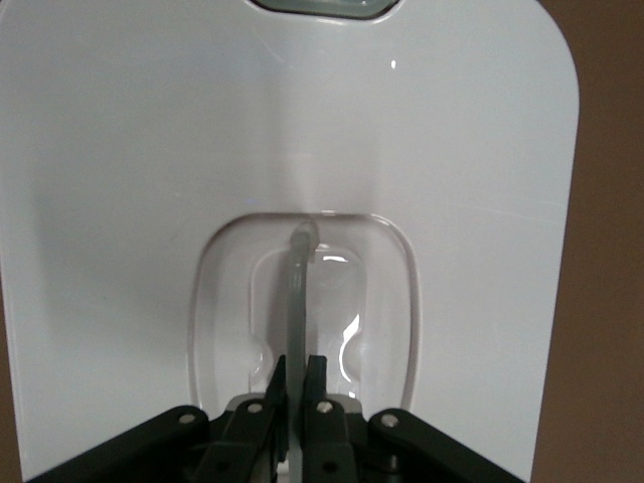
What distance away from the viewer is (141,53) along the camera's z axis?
0.137 m

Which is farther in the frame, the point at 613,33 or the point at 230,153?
the point at 613,33

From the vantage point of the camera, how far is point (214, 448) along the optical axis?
3.65 inches

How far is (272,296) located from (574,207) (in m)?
0.181

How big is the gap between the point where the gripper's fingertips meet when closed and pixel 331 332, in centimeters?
2.8

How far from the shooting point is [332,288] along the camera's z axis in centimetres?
16.5

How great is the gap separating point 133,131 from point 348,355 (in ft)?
0.411

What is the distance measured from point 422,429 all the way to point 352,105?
11.5 centimetres

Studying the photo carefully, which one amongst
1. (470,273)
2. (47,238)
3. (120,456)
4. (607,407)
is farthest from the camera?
(607,407)

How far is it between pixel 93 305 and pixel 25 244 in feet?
0.108

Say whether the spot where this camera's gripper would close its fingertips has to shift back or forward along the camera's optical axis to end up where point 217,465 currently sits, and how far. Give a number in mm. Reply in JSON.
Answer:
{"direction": "back", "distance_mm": 78}

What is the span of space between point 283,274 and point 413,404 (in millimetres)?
86

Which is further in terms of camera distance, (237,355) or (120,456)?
(237,355)

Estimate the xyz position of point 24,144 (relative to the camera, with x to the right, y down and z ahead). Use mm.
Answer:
(-108, -36, 139)

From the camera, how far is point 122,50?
0.136 metres

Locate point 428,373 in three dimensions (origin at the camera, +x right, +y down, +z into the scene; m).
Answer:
(0.047, 0.059, 0.178)

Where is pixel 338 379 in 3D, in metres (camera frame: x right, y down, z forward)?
(0.006, 0.060, 0.174)

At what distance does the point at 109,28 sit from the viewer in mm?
135

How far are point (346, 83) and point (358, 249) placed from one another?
65mm

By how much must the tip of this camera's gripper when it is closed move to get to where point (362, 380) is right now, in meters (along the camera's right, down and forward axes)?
(0.027, -0.001, 0.012)

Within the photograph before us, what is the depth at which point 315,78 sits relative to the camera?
0.481ft

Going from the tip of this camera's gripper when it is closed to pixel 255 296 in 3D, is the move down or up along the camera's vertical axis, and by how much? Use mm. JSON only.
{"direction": "up", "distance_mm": 41}

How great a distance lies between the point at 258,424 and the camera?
0.110 meters

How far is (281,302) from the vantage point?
6.47 inches

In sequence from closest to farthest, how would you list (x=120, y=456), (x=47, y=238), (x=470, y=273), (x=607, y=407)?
(x=120, y=456) → (x=47, y=238) → (x=470, y=273) → (x=607, y=407)

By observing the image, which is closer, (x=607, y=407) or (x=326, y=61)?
(x=326, y=61)

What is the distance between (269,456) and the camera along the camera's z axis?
11.0cm
